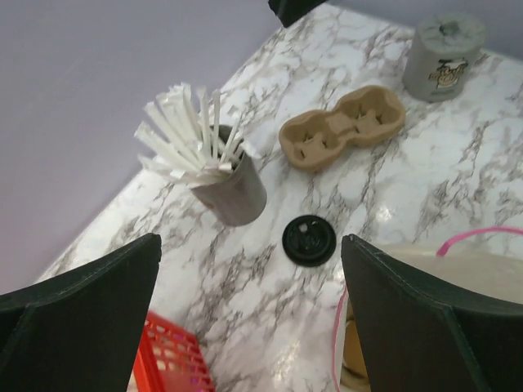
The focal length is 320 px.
How far are you from the moulded-pulp two-cup carrier? Measure from the fingertips. Use centimeters. Round it.
about 45 cm
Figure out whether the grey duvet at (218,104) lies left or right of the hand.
not in this picture
Find a black plastic lid. Give the pixel, then the depth in centimeters.
(308,240), 52 cm
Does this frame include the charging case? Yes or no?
no
Fingertips to the red basket: how far? Use centimeters. Round it.
about 29 cm
